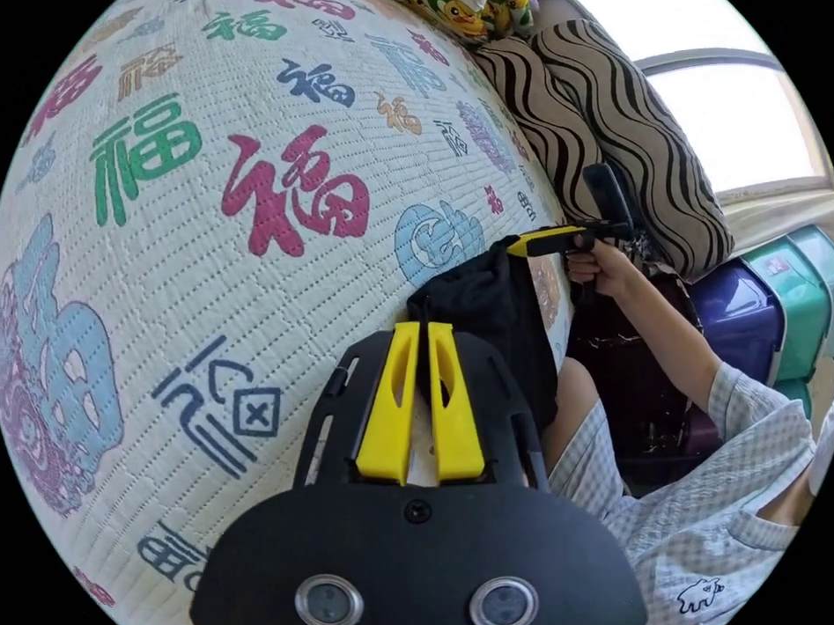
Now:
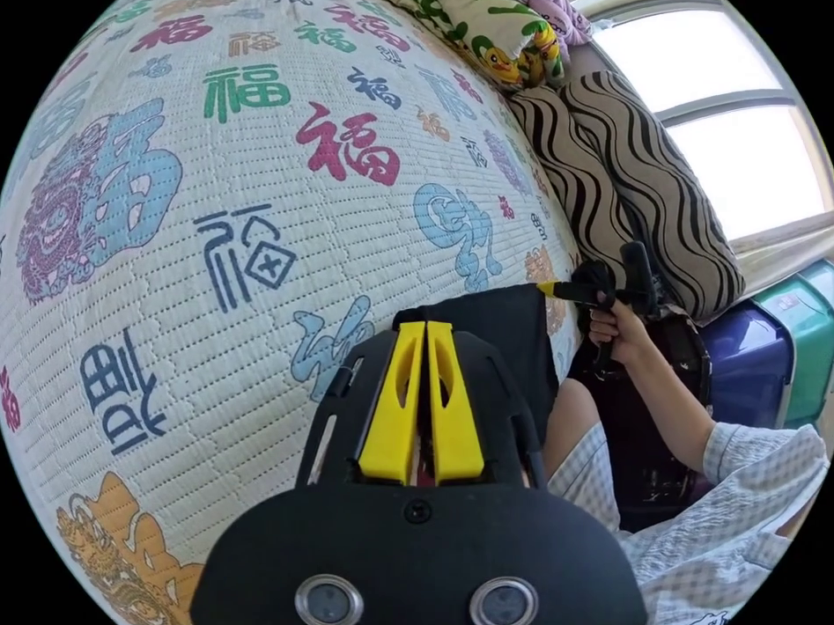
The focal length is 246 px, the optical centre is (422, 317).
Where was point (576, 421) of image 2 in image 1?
[577, 404]
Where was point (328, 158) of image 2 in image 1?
[273, 227]
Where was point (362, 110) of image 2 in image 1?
[304, 124]
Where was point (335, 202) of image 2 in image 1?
[301, 293]
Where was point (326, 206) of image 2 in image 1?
[291, 305]
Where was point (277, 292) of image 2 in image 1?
[278, 437]
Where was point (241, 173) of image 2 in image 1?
[171, 303]
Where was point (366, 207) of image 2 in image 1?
[341, 282]
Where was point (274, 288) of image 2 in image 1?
[272, 435]
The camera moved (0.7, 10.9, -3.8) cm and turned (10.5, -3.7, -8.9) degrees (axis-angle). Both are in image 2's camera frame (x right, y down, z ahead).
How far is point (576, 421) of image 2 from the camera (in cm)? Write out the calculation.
Same point in image 1: (577, 404)
Lens distortion: too large to triangulate
Estimated depth ~ 44.0 cm
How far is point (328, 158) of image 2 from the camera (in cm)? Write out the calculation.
Same point in image 1: (273, 227)
Lens distortion: too large to triangulate
Estimated depth ~ 20.9 cm
